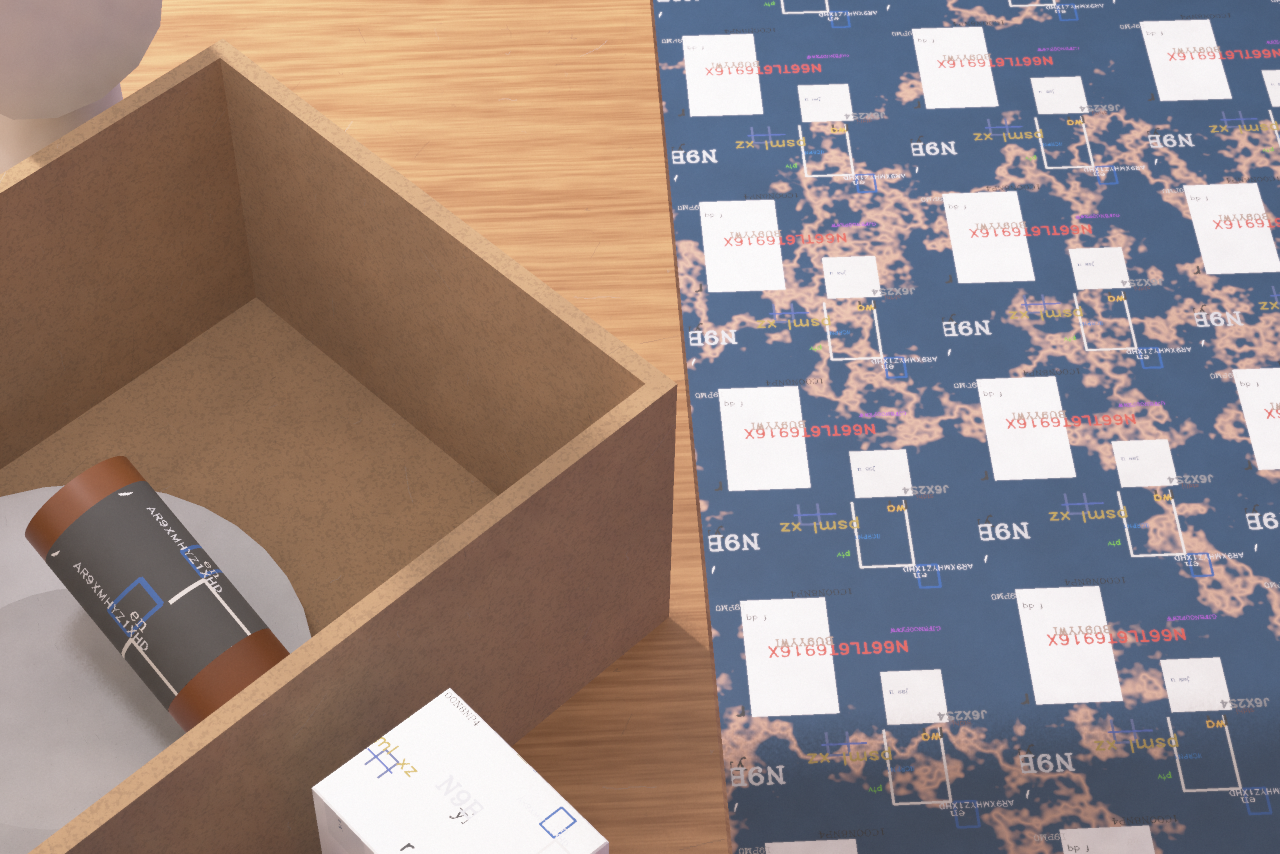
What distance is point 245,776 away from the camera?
1.03 meters

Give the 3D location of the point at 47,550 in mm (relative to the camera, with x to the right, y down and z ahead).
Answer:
(-259, 54, 1148)

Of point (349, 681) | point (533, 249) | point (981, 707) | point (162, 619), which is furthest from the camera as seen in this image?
point (981, 707)

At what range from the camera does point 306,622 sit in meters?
1.21

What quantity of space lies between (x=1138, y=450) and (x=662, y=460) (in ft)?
3.53

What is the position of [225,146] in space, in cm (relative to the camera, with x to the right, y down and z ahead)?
(-20.1, -13.6, 127.2)

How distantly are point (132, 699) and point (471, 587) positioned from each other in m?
0.21

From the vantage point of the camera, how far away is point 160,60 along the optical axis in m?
1.48

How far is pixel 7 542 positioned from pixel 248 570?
0.385 ft

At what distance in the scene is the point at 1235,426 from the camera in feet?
7.08

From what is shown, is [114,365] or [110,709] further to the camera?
[114,365]

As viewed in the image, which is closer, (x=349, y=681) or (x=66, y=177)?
(x=349, y=681)

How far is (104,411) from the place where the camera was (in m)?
1.31

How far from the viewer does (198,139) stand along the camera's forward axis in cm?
125.4

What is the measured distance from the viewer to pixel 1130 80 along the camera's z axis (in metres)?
2.42

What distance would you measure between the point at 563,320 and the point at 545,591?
117 mm

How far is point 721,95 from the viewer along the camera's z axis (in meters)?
2.40
